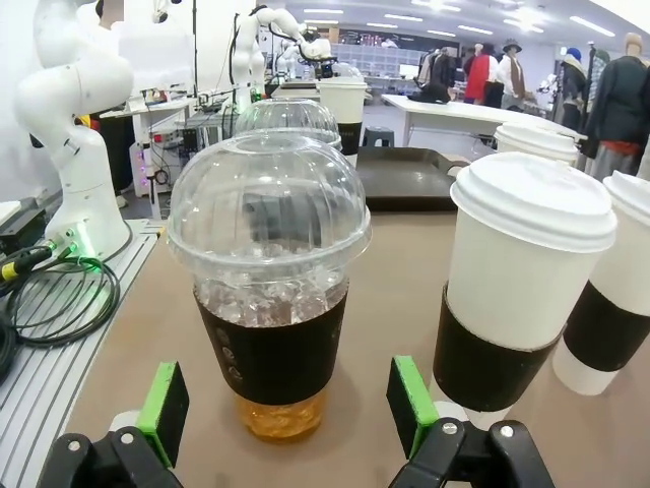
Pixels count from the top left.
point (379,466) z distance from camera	0.2 m.
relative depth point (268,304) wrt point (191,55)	-2.0 m.
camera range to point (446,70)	5.7 m.
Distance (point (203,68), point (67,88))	2.1 m.
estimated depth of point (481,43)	5.2 m.
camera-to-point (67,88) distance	0.5 m.
